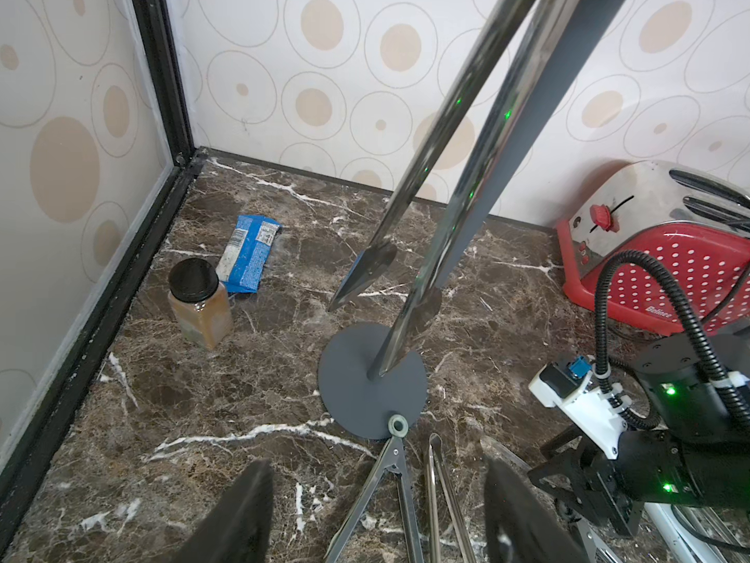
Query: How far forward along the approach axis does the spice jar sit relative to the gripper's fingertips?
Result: 9.0 inches
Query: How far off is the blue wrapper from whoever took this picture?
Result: 18.6 inches
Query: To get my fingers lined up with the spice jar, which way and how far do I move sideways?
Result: Left: 6.7 inches
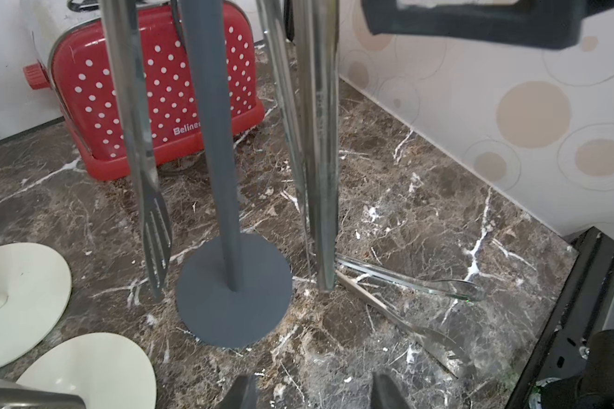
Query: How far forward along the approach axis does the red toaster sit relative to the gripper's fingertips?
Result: 11.6 inches
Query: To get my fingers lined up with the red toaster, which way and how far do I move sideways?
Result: Left: 10.0 inches
